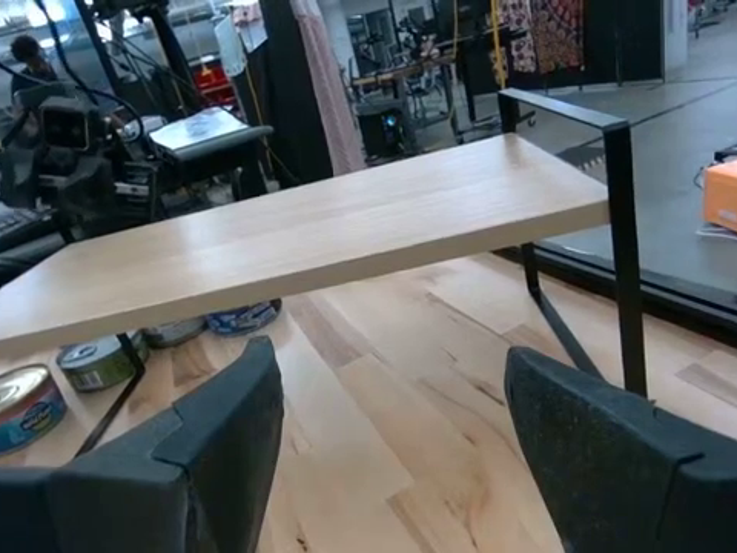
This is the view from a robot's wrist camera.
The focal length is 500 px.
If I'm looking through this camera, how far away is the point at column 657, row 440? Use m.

approximately 0.066 meters

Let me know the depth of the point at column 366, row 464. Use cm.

approximately 31.0 centimeters

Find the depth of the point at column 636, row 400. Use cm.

approximately 7.9 centimeters

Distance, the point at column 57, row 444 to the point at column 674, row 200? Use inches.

approximately 129.2 inches

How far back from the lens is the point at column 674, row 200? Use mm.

approximately 2926 millimeters

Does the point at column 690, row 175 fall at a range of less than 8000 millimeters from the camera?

yes

